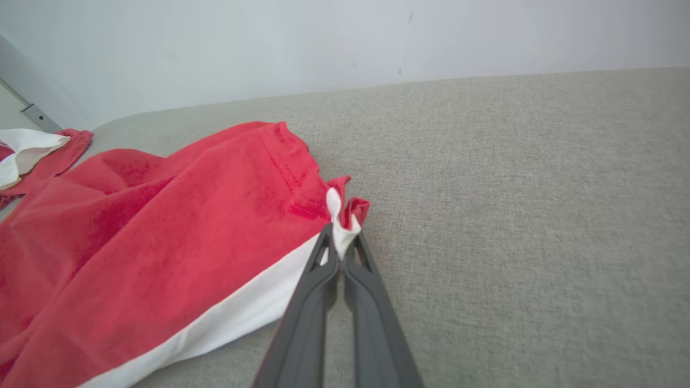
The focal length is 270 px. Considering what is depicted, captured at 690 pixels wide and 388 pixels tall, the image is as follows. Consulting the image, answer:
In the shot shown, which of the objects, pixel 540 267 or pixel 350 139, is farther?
pixel 350 139

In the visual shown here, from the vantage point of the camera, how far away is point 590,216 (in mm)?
136

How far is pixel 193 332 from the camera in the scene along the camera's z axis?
0.121 meters

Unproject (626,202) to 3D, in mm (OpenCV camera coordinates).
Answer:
(154, 5, 136)

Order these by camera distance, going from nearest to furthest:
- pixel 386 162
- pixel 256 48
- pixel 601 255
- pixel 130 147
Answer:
1. pixel 601 255
2. pixel 386 162
3. pixel 130 147
4. pixel 256 48

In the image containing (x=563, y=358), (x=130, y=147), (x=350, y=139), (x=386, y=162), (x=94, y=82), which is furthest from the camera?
(x=94, y=82)

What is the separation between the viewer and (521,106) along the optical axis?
0.692 ft

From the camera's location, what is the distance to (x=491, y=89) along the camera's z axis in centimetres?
23.9

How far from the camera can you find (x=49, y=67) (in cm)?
78.4

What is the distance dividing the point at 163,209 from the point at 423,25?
481 millimetres

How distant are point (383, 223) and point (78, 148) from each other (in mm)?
470

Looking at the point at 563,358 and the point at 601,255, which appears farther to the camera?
the point at 601,255

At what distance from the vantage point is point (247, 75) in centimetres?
62.4

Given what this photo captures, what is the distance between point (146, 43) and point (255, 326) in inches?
31.27

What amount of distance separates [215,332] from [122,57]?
34.61 inches

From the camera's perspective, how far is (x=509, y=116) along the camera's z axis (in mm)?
204

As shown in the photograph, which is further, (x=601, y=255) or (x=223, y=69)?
(x=223, y=69)

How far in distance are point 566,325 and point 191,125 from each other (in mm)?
391

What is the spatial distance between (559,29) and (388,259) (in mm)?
488

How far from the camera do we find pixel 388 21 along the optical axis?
1.482ft

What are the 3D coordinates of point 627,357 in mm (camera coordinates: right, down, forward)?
(113, 64, 96)

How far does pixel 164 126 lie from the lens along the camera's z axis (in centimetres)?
35.9

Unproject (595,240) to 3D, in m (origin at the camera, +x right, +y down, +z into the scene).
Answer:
(0.127, 0.023, 0.127)
